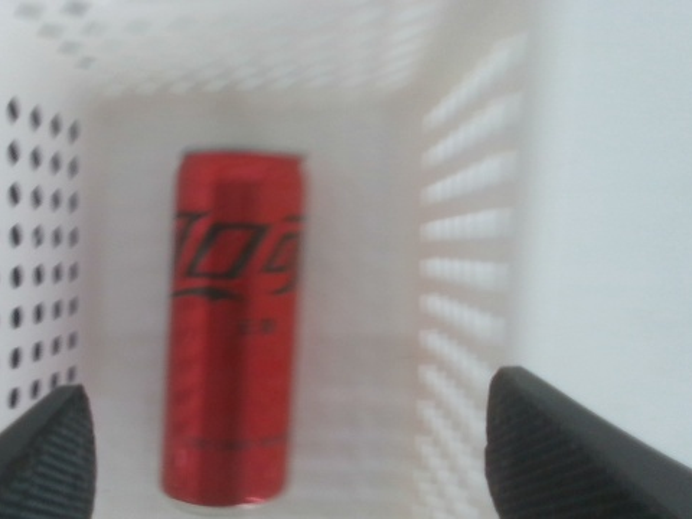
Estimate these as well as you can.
If the gripper must move toward the white dustbin, should it shift left or right in this view?
=> right
If the gripper must move away from the white dustbin, should it shift right or left in this view?
=> left
